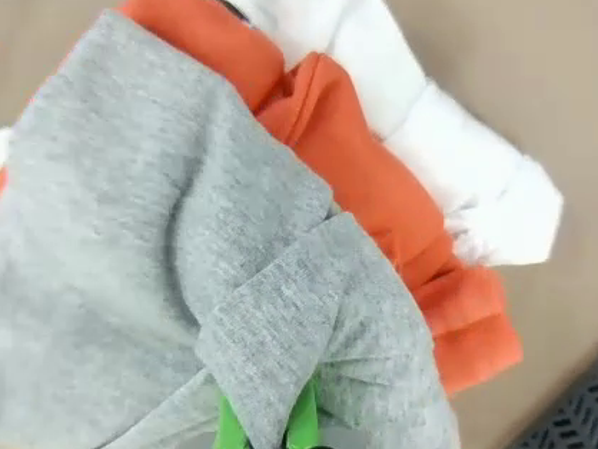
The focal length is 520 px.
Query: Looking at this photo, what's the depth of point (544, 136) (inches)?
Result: Measured from the camera, point (544, 136) is 10.3 inches away.
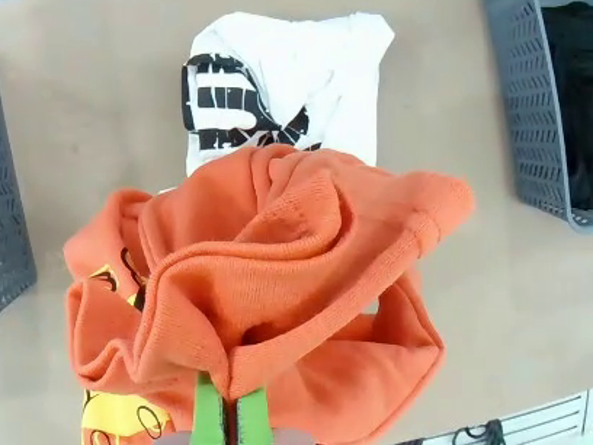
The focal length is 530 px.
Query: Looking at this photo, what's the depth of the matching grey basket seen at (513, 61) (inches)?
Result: Measured from the camera, the matching grey basket seen at (513, 61) is 19.6 inches away.
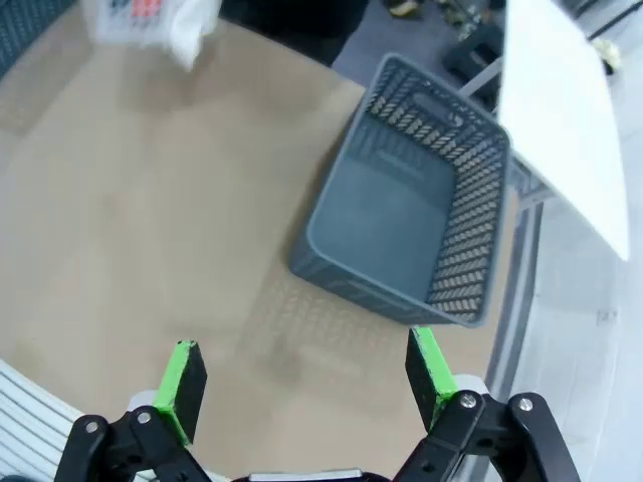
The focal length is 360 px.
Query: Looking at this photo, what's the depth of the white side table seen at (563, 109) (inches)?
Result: Measured from the camera, the white side table seen at (563, 109) is 32.2 inches away.
